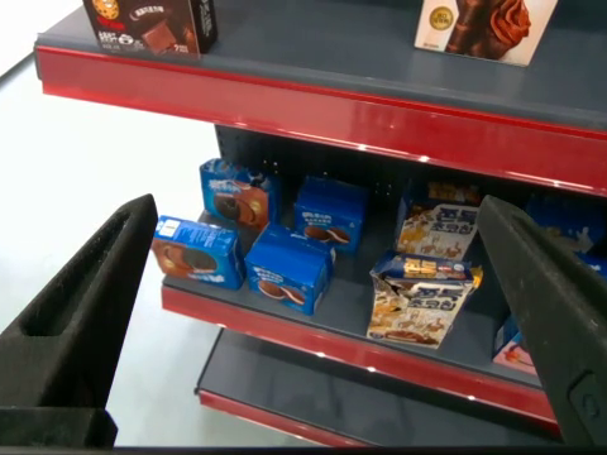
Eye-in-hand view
how far between the crumpled snack box seen at column 426, row 295 and point column 297, row 263
about 7.1 inches
how far between point column 57, row 322 and point column 195, row 368
about 45.4 inches
how far between point column 305, row 25 and point column 215, row 273
about 15.5 inches
how far between point column 262, row 278 and point column 46, row 329
about 20.8 inches
Tell me the depth offset from the crumpled snack box seen at column 426, row 295 to point column 297, row 263.
about 3.1 inches
Could you estimate how far point column 57, row 322 is from the camera?
about 3.3 inches
How far off is point column 305, row 25 from whoever took this picture?
about 13.9 inches
